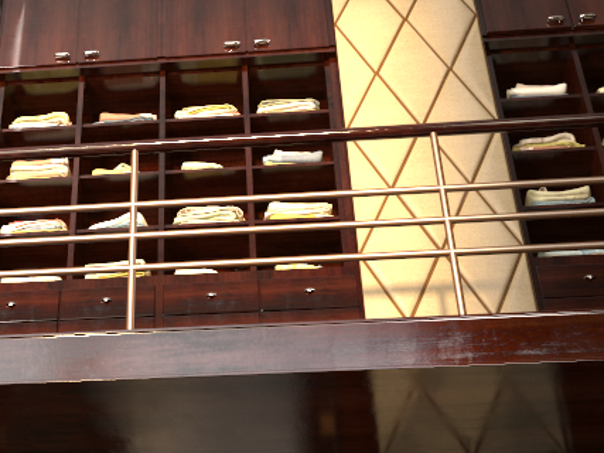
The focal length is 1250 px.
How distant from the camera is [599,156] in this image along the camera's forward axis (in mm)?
5101

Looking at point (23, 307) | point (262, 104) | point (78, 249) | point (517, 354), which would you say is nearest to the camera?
point (517, 354)

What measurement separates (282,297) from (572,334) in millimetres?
1306

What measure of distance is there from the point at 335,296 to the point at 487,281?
541 mm

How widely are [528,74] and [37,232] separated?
2227 millimetres

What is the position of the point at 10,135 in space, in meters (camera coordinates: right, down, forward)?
(-1.25, -0.39, 5.27)

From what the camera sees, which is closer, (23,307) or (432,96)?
(23,307)

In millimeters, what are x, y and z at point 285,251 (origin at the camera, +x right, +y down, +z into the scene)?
(-72, 99, 5136)

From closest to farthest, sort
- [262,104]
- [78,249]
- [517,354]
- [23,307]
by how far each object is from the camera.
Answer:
[517,354] → [23,307] → [78,249] → [262,104]

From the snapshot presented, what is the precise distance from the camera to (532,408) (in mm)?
3840

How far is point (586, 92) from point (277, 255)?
56.1 inches

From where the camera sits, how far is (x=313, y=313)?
4.64m

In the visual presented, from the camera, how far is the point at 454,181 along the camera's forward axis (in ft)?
16.0

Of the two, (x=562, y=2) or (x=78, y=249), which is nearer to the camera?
(x=78, y=249)

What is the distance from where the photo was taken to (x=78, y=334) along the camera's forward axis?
3.67 meters

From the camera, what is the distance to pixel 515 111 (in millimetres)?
5348

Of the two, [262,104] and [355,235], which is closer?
[355,235]

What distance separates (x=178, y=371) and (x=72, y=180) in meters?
1.69

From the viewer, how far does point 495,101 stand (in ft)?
17.3

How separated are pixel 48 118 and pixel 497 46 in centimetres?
194

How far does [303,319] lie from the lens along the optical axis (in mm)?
4625

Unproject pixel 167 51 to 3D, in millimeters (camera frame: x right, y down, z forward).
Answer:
(-579, -756, 5381)

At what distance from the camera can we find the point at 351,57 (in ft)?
17.3
